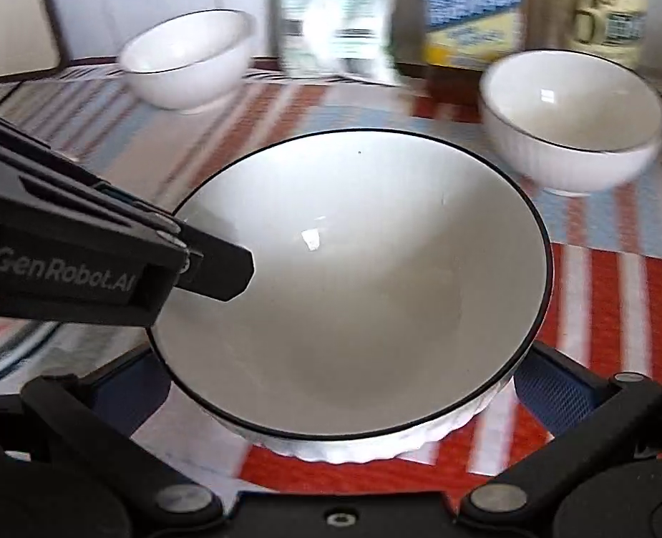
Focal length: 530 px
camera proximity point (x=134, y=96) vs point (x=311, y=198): point (x=311, y=198)
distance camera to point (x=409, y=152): 17.0 cm
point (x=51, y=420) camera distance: 7.2 cm
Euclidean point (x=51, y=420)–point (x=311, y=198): 12.2 cm
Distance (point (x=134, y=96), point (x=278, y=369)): 41.1 cm
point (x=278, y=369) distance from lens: 14.9 cm
